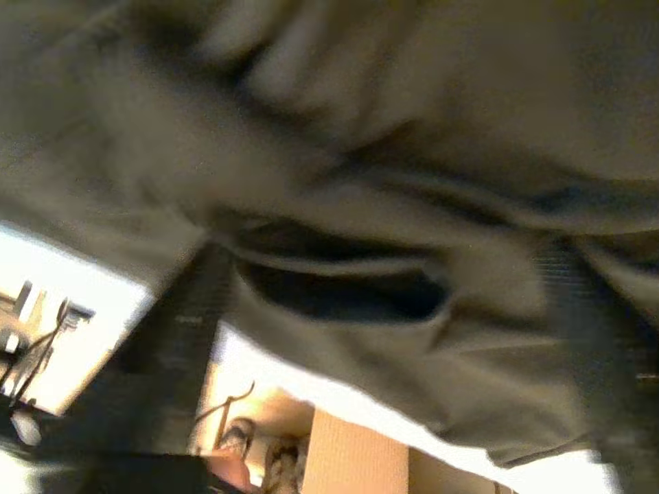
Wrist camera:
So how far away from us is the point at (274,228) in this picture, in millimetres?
~122 mm

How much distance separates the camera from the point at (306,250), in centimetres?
~12.6 cm

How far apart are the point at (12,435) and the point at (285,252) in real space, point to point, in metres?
~0.307 m

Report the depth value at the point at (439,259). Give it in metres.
~0.121 m

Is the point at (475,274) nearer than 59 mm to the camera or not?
no

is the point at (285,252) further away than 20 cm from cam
no

